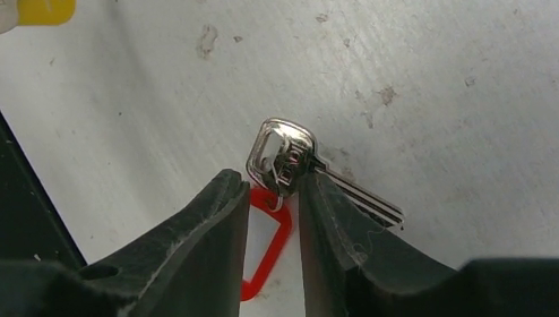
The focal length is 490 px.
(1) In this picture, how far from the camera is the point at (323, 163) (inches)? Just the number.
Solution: 6.2
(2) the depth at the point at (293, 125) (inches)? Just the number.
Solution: 6.3
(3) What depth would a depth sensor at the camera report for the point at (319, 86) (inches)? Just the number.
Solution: 6.0
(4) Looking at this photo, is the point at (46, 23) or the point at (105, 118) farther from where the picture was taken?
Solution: point at (105, 118)
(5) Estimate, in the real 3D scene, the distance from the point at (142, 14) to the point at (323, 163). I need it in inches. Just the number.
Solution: 3.3
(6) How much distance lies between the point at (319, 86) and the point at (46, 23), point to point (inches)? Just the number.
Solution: 3.7
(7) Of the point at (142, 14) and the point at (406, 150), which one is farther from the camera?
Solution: point at (142, 14)
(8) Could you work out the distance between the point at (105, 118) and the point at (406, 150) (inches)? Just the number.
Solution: 4.5
